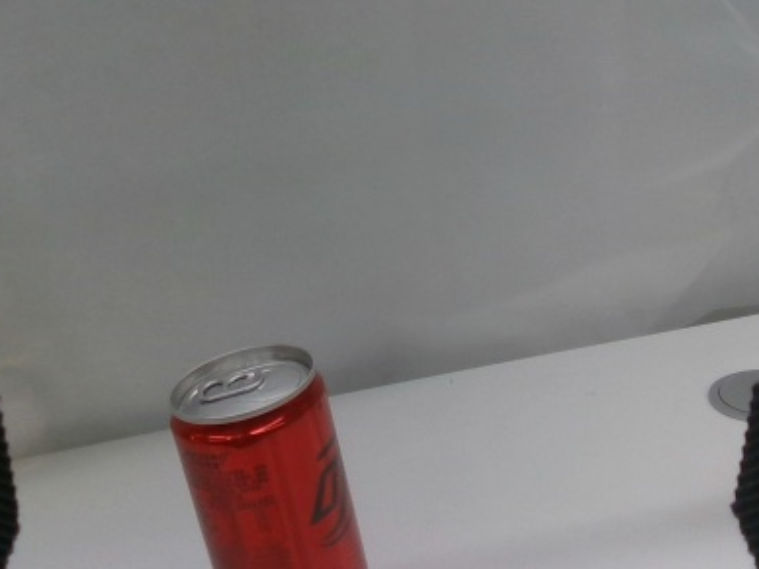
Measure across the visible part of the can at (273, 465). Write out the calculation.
Actual size ≈ 5.4 cm
Edges: (188, 485), (339, 450)
Apparent size = √((339 − 188)² + (485 − 450)²) = 155 px
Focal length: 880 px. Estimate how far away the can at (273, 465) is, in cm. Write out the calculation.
Distance = focal length × actual size / apparent size = 880 × 5.4 / 155 = 30.7 cm
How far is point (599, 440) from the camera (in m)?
0.500
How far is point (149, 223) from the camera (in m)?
0.598
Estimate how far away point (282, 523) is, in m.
0.302
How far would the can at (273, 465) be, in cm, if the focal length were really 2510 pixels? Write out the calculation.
Distance = focal length × actual size / apparent size = 2510 × 5.4 / 155 = 87.4 cm
